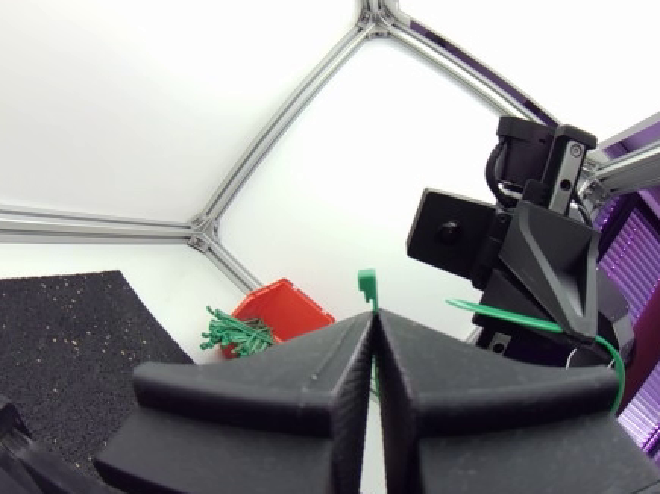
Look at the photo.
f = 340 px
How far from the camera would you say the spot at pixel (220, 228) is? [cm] 88.9
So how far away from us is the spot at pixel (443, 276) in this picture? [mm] 767
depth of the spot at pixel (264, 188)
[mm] 861
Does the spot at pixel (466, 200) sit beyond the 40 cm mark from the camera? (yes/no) no
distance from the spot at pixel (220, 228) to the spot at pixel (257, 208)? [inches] 4.7
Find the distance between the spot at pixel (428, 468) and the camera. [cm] 3.3
